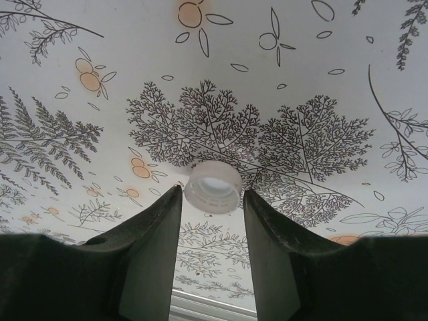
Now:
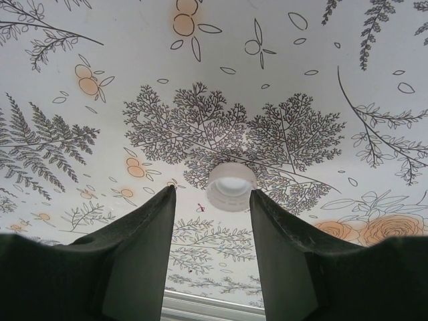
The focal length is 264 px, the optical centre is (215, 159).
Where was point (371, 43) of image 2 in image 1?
[413, 38]
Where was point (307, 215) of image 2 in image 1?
[324, 228]
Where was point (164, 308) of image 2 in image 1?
[173, 307]
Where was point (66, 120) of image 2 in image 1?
[69, 117]
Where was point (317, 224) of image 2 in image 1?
[335, 237]
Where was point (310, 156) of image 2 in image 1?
[331, 165]
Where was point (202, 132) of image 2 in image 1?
[211, 134]
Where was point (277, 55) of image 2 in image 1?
[297, 51]
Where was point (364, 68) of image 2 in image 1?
[401, 68]
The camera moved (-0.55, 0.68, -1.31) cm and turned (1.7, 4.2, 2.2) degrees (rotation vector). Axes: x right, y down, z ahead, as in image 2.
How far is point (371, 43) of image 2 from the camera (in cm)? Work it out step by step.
Same point in image 1: (413, 38)
Lens distortion: small
With the camera's turn undone = (413, 38) rotated by (-1.7, -4.2, -2.2) degrees = (378, 46)
Disparity in x = 378 − 371 = 7 px, too small to triangulate
Depth by eye ≈ 11.0 cm
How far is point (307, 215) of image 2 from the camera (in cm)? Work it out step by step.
Same point in image 1: (324, 228)
Lens distortion: small
With the camera's turn undone = (324, 228) rotated by (-1.7, -4.2, -2.2) degrees = (305, 231)
Disparity in y = 231 − 215 = 16 px
Pixels from centre = 231 − 159 = 72 px
Depth = (focal length × move down − pixels from centre × move ahead) / disparity = (264 × 0.68 − 72 × (-1.31)) / 16 = (179.52 − (-94.32)) / 16 = 273.84 / 16 = 17.1 cm
